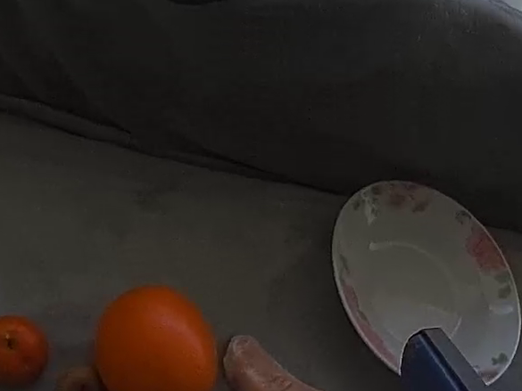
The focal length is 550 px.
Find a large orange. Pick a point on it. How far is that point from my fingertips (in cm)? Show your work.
Where the fingertips would meet: at (191, 323), depth ≈ 13.1 cm
Large orange: at (155, 350), depth ≈ 26.4 cm
Ahead = object depth - fingertip depth = 26.4 - 13.1 = 13.3 cm
Right of the fingertips ≈ -1.8 cm
Down from the fingertips ≈ 5.0 cm
Distance = √(ahead² + right² + down²) = √(13.3² + (-1.8)² + 5.0²) = 14.3 cm
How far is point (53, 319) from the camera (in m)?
0.31
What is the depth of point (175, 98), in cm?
37.6
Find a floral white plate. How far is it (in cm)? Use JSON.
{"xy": [413, 262], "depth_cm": 41.2}
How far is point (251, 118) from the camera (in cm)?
38.2
